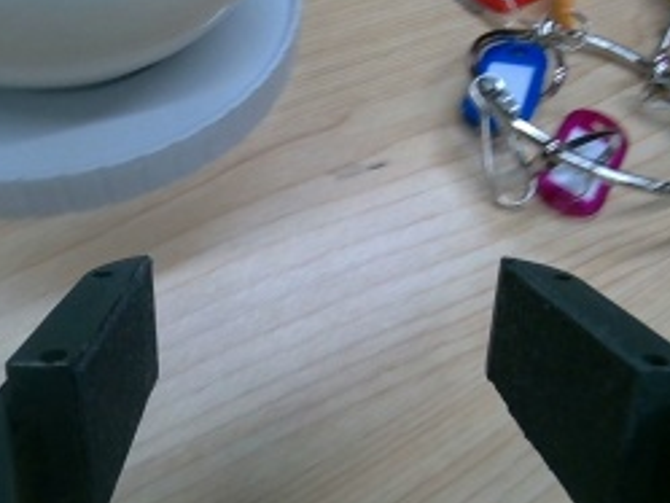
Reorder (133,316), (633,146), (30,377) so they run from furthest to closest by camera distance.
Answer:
(633,146) → (133,316) → (30,377)

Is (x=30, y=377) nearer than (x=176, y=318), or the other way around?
(x=30, y=377)

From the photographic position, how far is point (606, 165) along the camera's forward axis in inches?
7.24

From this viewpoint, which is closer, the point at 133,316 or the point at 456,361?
the point at 133,316

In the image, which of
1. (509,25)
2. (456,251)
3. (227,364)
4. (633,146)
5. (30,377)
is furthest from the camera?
(509,25)

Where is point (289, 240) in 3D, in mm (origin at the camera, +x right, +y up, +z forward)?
(-13, 3, 159)

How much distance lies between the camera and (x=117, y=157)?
0.477 feet

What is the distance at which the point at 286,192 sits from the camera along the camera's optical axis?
0.549 ft

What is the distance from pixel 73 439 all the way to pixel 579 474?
0.064m

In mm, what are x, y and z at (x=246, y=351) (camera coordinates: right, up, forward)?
(-22, -24, 140)

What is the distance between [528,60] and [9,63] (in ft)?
0.532

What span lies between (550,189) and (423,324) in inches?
2.37

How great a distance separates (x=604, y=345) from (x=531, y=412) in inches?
0.77

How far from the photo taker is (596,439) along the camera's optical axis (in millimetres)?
76

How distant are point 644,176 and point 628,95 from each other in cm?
3.7

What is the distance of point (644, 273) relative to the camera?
0.176 metres

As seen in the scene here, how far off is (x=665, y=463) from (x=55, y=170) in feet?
0.445

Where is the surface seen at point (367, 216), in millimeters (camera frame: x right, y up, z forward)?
(9, 10, 168)

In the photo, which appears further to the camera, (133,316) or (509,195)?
(509,195)

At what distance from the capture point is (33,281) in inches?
5.45

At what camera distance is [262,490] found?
124 millimetres

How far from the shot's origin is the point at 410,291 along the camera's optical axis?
0.158 metres

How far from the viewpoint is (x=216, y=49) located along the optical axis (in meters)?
0.174
